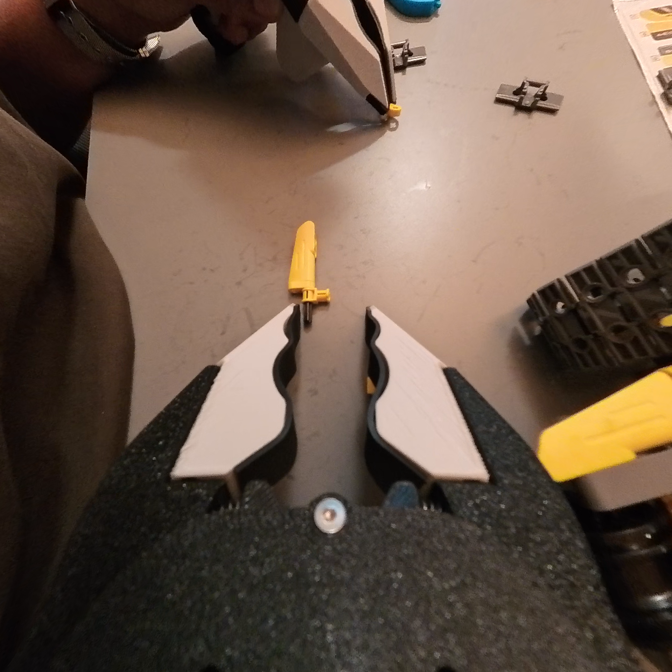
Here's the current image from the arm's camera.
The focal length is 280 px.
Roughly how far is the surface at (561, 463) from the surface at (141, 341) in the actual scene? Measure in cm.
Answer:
approx. 20.0 cm
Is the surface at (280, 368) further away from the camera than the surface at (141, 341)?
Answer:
no
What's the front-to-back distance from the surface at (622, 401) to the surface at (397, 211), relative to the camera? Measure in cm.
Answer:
approx. 10.1 cm
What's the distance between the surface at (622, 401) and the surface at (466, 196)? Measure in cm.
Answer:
approx. 14.0 cm
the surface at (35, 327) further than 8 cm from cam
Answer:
yes
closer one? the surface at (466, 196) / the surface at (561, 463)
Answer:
the surface at (561, 463)
